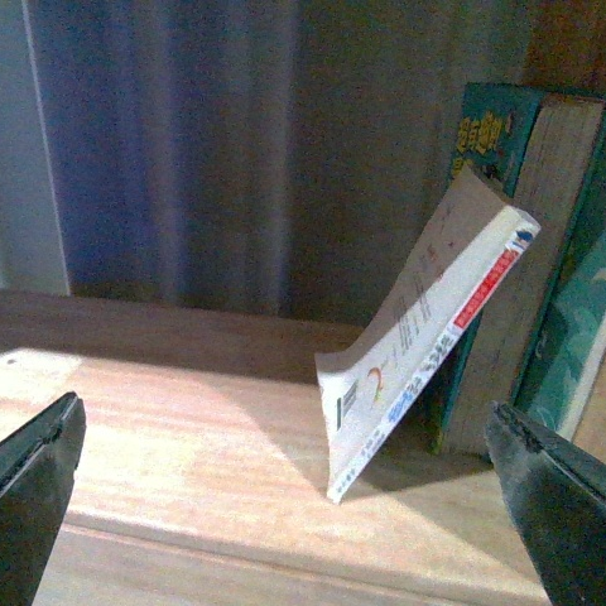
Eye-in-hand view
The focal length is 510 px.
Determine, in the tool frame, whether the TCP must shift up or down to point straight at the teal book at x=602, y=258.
Down.
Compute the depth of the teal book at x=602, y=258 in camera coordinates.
25.8 cm.
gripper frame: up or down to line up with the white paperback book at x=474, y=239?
Down.
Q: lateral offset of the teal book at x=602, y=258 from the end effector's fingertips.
17.9 cm right.
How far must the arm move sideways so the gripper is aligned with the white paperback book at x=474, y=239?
12.7 cm right.
